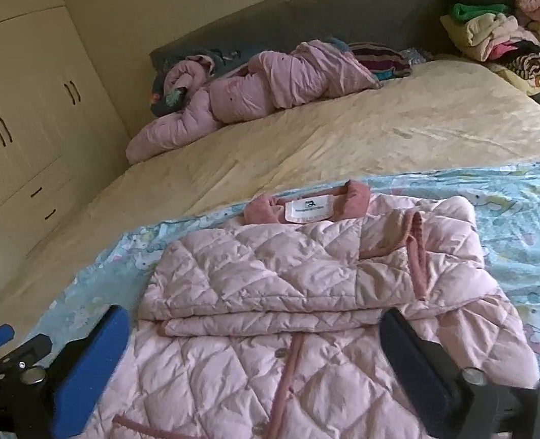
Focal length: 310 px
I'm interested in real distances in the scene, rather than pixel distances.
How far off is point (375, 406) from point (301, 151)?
2.4ft
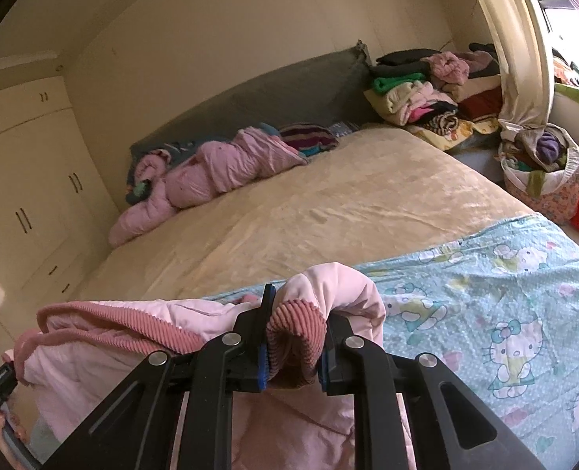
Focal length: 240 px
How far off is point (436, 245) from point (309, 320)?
1.4ft
